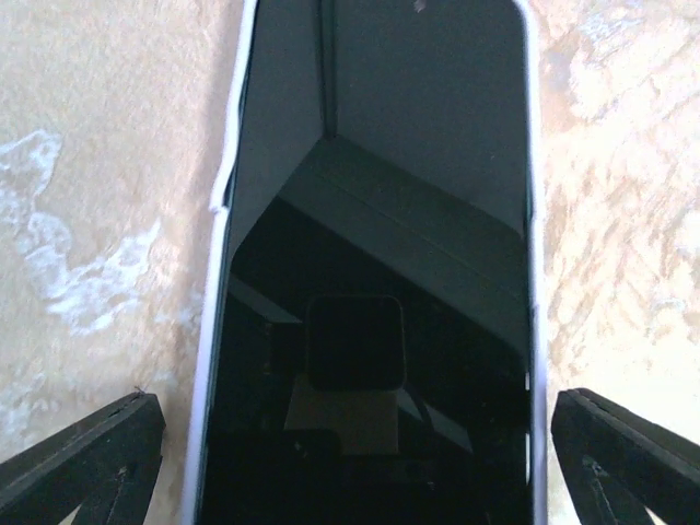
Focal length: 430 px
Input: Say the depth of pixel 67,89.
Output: 0.113 m
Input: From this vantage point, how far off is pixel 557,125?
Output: 0.118 m
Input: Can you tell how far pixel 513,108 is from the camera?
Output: 0.107 m
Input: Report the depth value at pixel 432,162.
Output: 0.105 m
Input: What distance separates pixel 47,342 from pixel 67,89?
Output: 0.067 m
